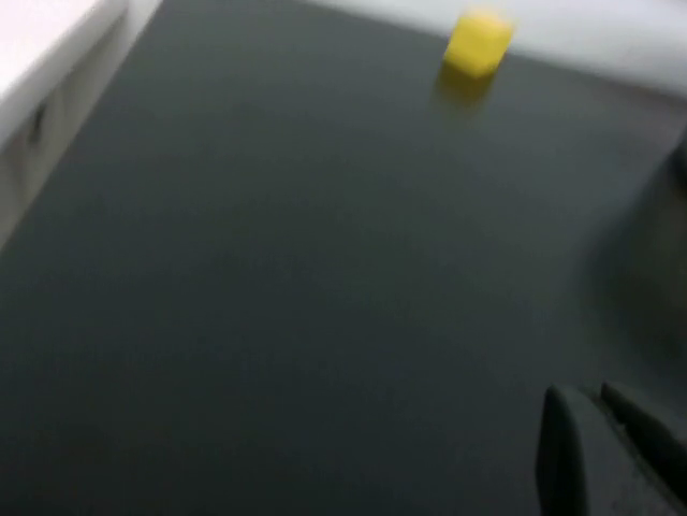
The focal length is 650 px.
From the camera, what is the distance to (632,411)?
0.322 ft

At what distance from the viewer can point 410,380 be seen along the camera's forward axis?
26.9 centimetres

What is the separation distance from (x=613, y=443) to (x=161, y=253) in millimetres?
228

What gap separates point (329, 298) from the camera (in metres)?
0.292

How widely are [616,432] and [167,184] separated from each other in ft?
0.877

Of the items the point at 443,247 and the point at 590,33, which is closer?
the point at 443,247

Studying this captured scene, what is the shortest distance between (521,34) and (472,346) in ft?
1.414

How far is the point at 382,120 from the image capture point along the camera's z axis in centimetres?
43.1

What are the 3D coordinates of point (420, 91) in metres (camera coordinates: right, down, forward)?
(0.059, -0.132, 0.477)

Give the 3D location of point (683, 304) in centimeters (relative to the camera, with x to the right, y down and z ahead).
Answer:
(18.5, 1.7, 35.4)

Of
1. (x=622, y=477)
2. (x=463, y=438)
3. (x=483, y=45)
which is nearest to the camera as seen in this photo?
(x=622, y=477)

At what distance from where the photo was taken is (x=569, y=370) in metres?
0.299

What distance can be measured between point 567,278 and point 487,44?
26.3 centimetres

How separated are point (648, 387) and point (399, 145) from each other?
0.200 m

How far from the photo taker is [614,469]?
0.082 meters

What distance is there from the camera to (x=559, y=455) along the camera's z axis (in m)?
0.101

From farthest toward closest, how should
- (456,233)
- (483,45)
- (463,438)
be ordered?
1. (483,45)
2. (456,233)
3. (463,438)

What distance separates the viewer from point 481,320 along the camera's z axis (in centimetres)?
31.0

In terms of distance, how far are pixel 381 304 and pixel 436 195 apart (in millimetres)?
100

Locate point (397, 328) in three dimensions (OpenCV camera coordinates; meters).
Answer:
(0.026, 0.025, 0.290)

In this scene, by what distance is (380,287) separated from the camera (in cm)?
30.8

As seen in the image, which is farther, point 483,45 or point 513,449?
point 483,45

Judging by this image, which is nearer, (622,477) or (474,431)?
(622,477)
